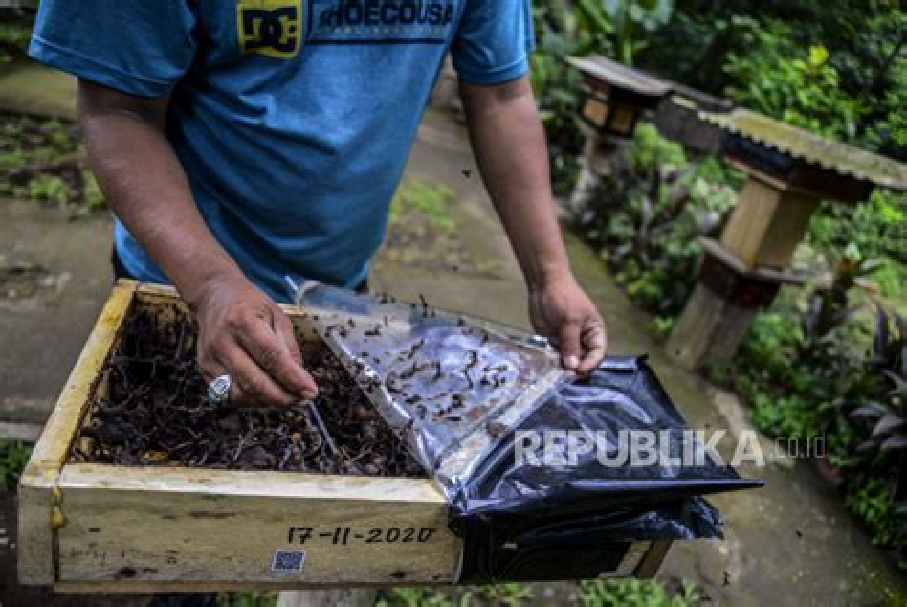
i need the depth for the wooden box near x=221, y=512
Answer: That's 79 centimeters.
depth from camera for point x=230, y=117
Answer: Approximately 95 centimeters.
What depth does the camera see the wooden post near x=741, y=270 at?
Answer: I'd estimate 199 centimeters.
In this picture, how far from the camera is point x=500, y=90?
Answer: The depth is 113 centimeters.
